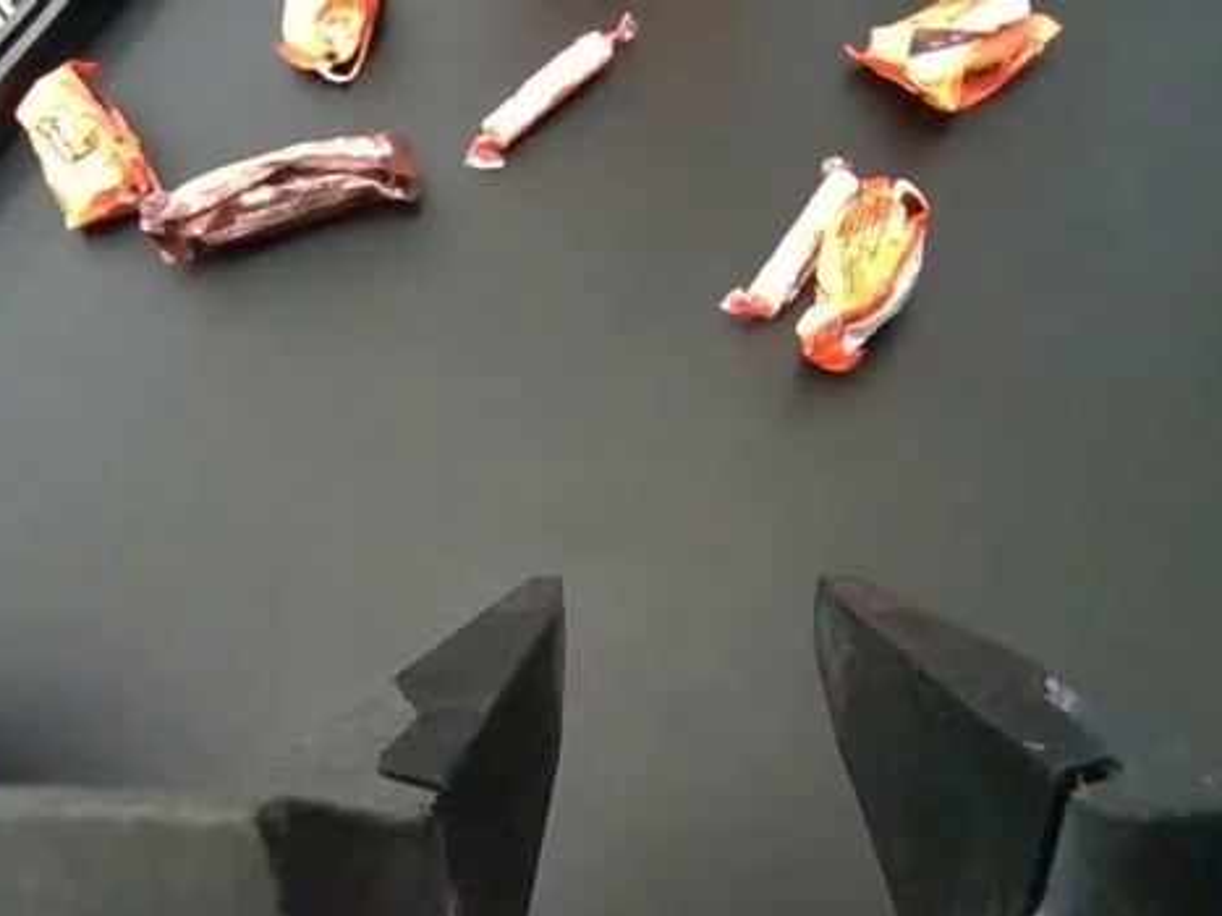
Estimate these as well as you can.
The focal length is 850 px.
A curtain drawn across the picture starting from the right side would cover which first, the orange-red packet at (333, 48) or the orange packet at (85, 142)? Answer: the orange-red packet
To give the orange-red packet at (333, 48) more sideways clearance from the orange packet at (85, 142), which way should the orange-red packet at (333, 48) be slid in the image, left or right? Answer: right
